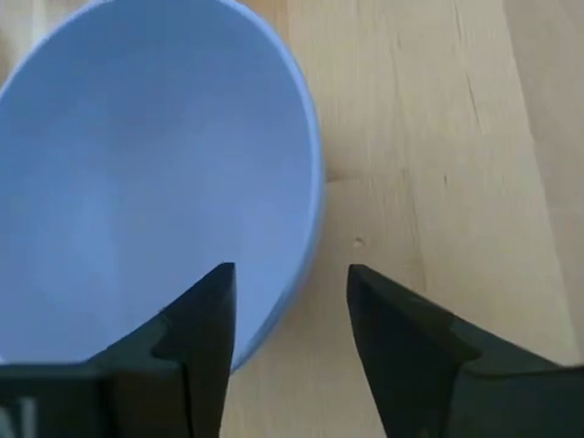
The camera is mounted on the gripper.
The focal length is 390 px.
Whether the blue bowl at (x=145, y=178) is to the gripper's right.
Nope
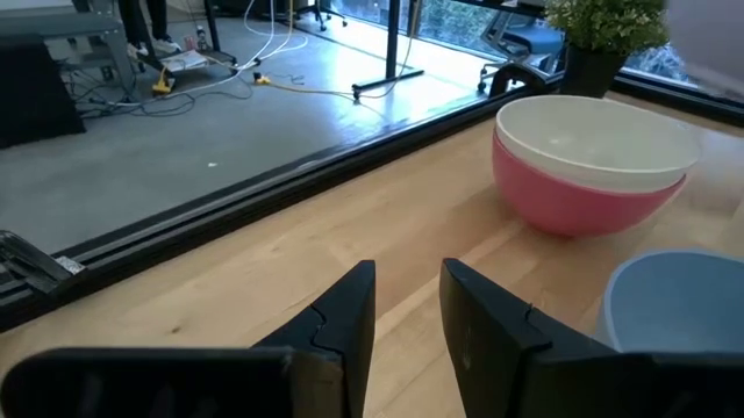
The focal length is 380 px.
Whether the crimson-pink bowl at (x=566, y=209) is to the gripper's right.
Yep
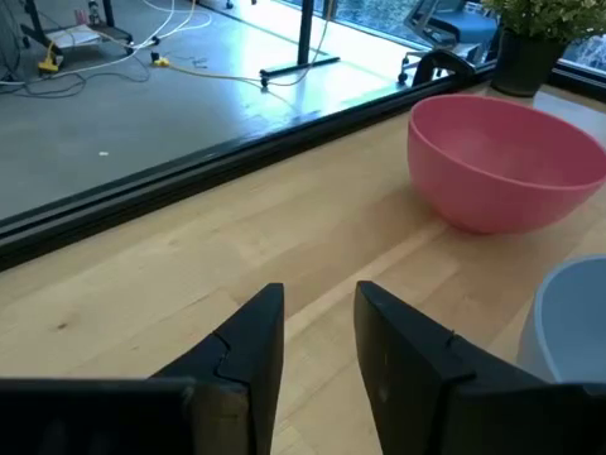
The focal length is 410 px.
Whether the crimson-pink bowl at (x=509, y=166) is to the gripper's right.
Yep
